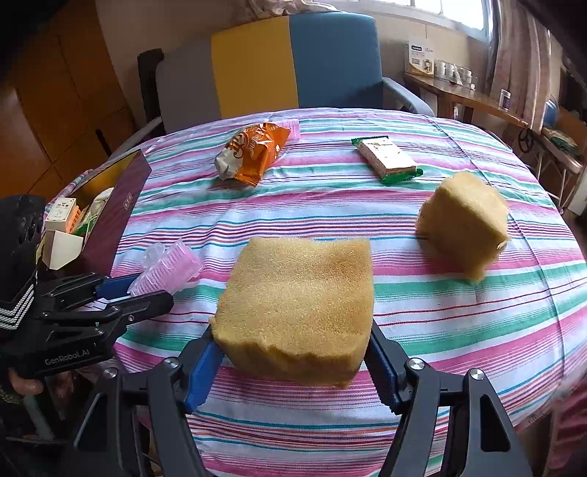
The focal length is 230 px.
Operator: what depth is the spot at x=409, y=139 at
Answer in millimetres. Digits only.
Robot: 298
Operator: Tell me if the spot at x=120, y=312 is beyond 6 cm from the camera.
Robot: Yes.
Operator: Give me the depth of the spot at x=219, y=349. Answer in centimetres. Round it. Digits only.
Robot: 9
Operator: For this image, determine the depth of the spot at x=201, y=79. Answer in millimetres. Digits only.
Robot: 748
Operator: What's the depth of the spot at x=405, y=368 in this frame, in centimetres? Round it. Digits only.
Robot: 7
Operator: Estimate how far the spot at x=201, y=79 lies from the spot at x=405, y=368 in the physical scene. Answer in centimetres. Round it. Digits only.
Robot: 121
